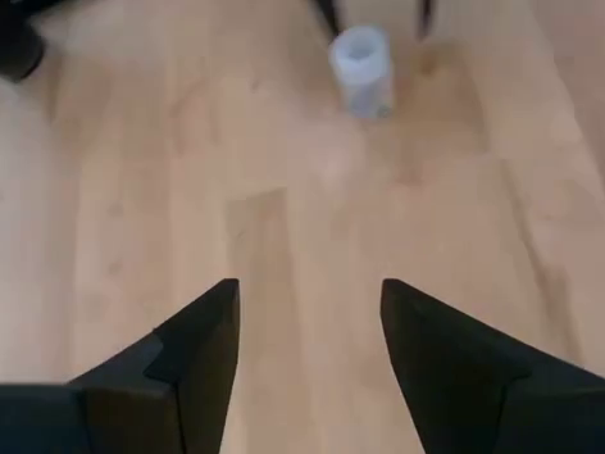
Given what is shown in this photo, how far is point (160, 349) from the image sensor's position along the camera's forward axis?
0.066 meters

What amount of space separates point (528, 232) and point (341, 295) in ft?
0.378

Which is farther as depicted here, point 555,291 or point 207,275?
point 207,275

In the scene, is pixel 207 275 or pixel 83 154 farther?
pixel 83 154

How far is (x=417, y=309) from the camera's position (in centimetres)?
8.7

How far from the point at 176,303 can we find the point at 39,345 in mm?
131

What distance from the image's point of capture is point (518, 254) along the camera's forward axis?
24.9 centimetres

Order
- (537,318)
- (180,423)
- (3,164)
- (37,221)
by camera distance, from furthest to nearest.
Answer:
(3,164), (37,221), (537,318), (180,423)

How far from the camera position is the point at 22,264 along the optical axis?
0.350 m

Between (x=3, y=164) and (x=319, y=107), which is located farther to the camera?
(x=3, y=164)

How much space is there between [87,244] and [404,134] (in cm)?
26.6

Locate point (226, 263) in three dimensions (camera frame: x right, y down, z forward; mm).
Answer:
(-56, 26, 297)

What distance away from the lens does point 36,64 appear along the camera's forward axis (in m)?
0.416

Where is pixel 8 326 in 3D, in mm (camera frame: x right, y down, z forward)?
(-253, 86, 335)

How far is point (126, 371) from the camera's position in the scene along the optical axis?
2.34 inches

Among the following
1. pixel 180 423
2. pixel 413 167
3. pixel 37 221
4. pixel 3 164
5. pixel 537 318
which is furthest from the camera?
pixel 3 164

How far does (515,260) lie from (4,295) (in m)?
0.401

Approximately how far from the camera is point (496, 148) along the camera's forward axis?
269 mm

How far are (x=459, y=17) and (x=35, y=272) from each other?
0.394 m

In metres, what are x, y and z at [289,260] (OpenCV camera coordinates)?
(-0.010, 0.023, 0.285)

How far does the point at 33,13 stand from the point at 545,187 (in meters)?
0.532

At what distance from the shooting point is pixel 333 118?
12.04 inches

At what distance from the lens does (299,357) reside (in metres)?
0.265
